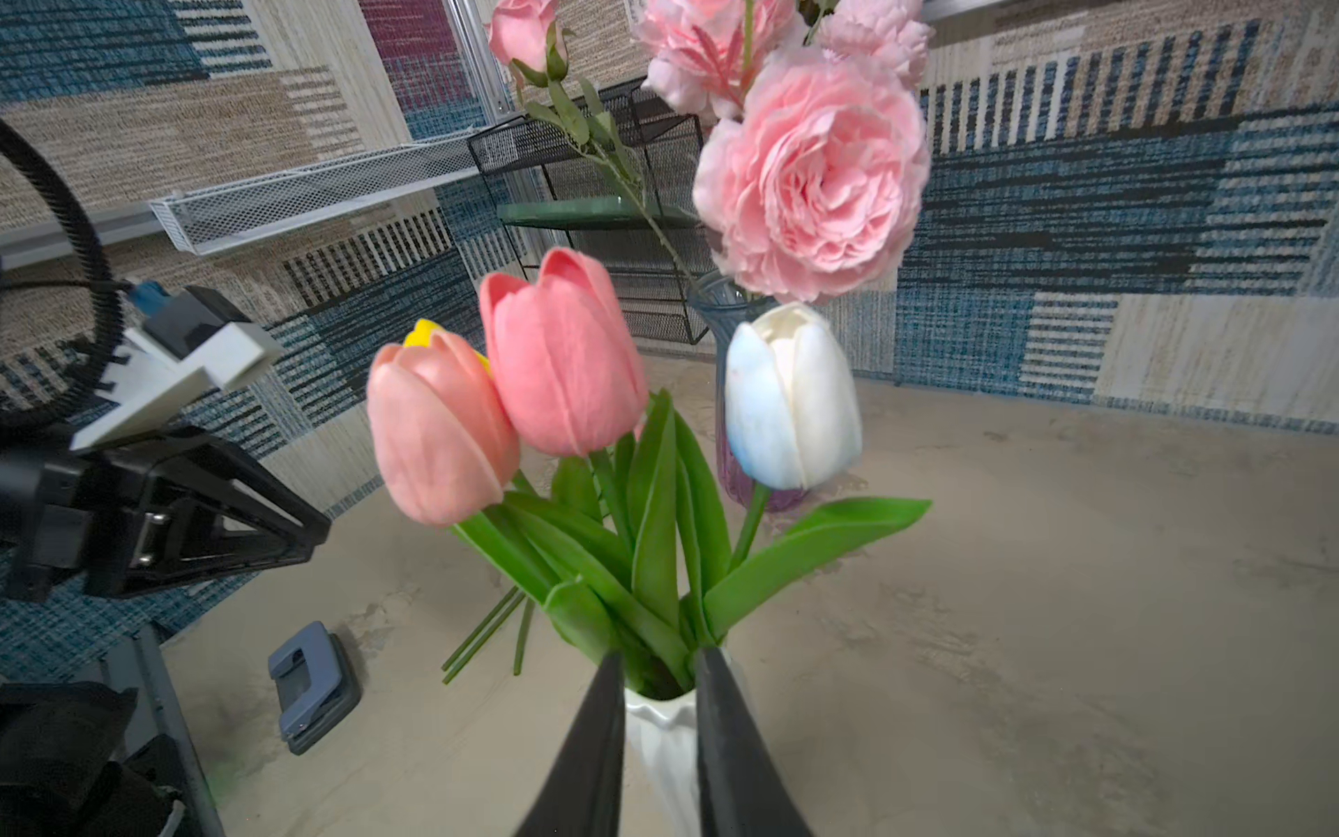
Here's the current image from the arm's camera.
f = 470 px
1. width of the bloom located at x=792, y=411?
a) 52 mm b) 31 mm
b) 31 mm
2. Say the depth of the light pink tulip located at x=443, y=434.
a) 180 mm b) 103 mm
b) 103 mm
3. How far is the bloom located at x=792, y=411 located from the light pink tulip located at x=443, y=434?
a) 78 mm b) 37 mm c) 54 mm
a) 78 mm
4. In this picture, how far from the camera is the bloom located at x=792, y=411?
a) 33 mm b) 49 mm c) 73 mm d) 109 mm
d) 109 mm
